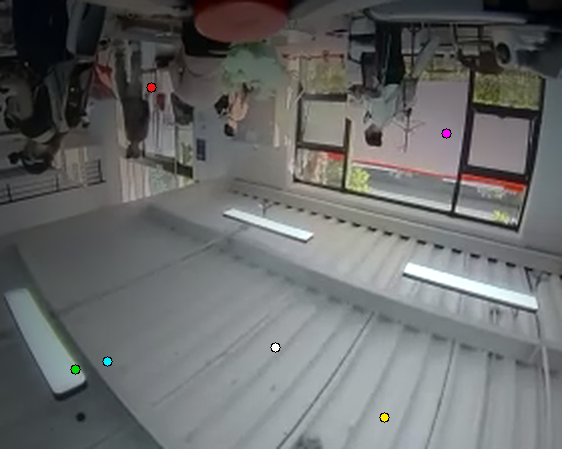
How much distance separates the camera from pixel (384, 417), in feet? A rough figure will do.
6 feet.

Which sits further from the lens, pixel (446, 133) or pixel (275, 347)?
Pixel (446, 133).

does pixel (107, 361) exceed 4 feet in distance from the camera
Yes.

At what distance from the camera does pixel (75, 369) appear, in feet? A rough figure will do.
5 feet.

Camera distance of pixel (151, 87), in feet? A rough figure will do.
16 feet.

